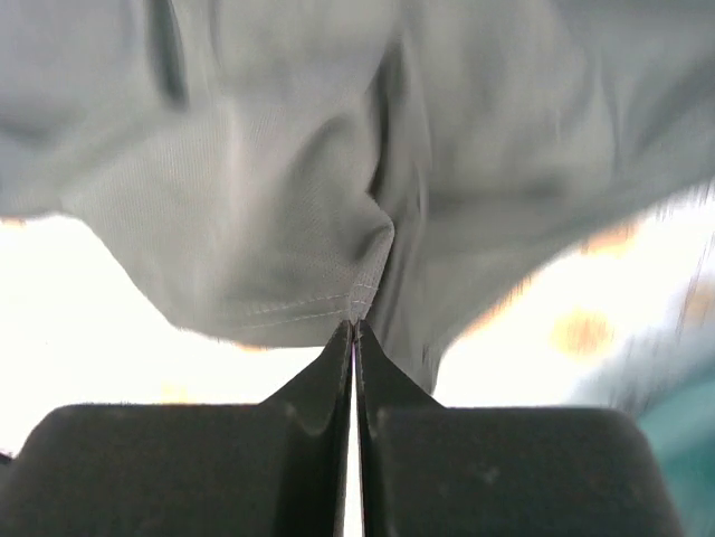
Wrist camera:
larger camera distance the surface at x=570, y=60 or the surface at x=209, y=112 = The surface at x=209, y=112
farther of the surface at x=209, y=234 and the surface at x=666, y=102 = The surface at x=209, y=234
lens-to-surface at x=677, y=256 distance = 176 mm
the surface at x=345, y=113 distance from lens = 172 mm
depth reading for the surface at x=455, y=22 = 158 mm
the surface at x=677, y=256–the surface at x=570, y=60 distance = 89 mm
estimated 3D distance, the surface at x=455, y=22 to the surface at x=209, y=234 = 135 mm
